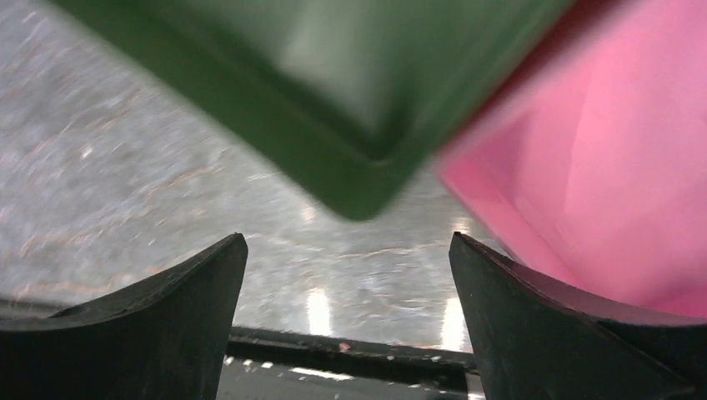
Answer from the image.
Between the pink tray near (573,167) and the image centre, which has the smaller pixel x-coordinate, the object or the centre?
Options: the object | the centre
the centre
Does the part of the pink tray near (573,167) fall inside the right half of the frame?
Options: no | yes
yes
